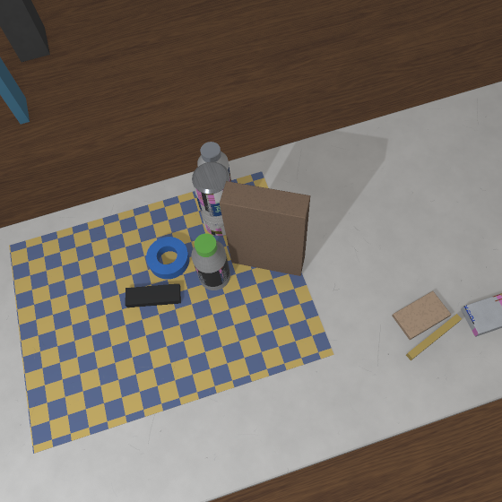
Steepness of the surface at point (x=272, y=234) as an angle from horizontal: 90 deg
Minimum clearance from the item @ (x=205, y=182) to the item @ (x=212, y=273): 43 mm
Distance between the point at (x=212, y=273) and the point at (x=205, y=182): 129 mm
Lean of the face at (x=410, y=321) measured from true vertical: 90 deg
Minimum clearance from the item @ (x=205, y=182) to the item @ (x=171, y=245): 44 mm
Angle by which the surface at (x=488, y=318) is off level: 0 deg
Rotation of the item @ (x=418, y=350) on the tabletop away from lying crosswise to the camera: 36 deg
